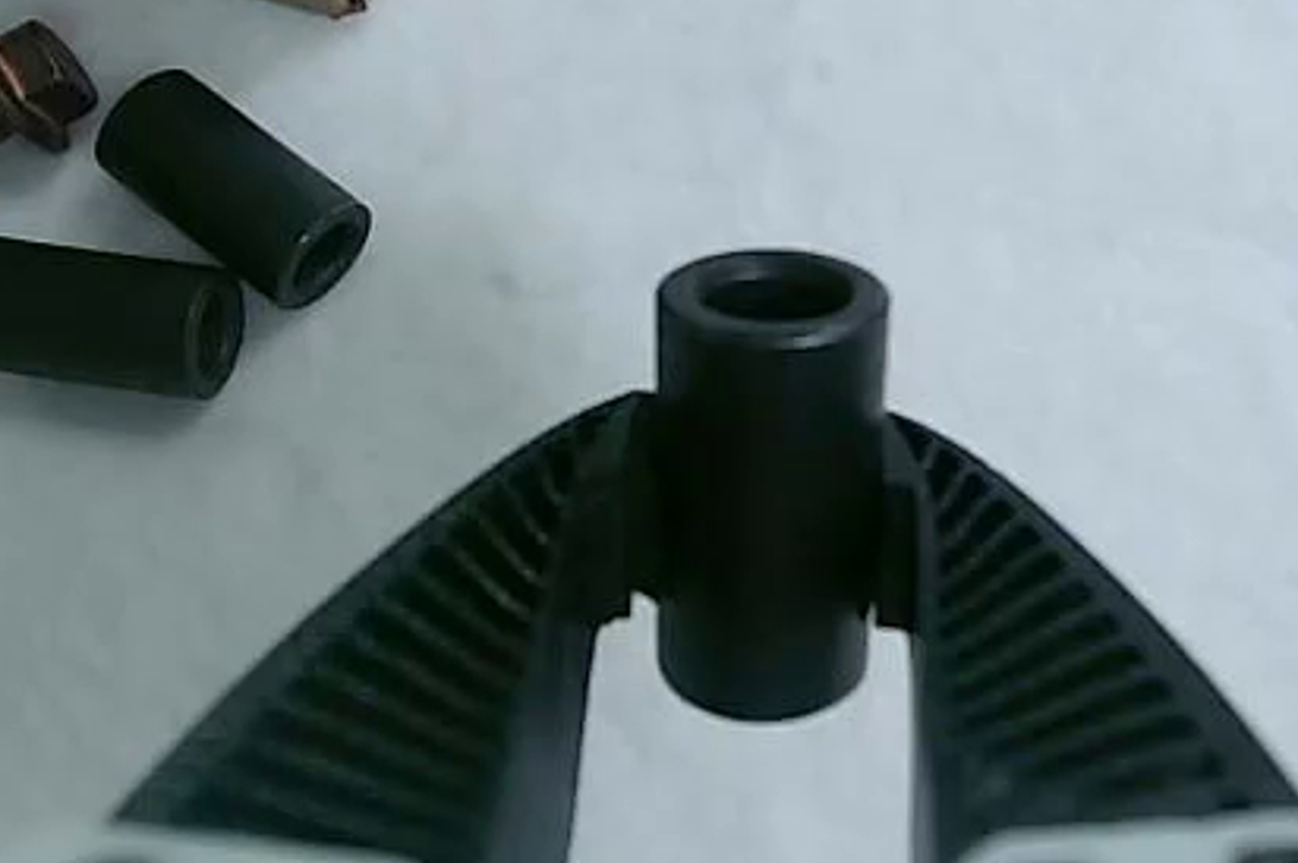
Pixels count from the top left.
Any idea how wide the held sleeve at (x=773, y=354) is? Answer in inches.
Approx. 0.8 inches.
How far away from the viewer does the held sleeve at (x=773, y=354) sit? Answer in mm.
Approx. 119 millimetres.
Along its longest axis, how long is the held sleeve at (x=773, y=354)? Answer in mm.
Approx. 43 millimetres.
